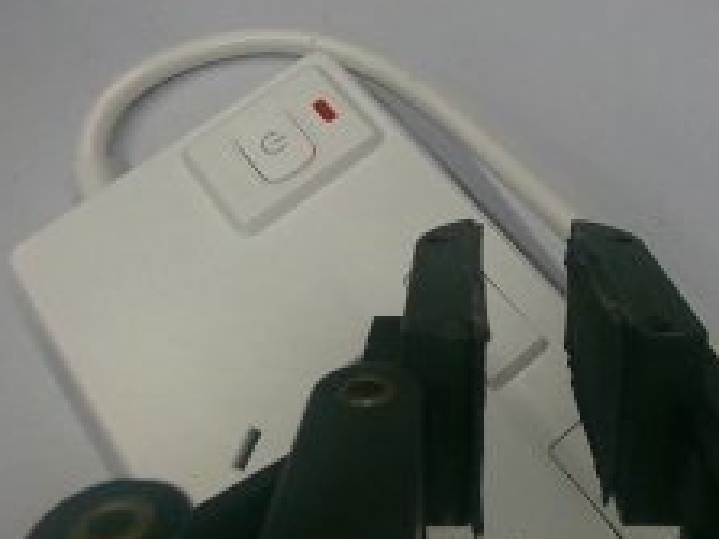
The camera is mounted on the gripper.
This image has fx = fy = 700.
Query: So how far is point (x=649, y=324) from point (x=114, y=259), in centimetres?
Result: about 11.8 centimetres
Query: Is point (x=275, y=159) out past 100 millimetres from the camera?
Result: yep
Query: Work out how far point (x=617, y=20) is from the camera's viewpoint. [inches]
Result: about 7.3 inches
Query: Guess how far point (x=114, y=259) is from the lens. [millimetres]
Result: about 155 millimetres
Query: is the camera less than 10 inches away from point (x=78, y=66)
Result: yep
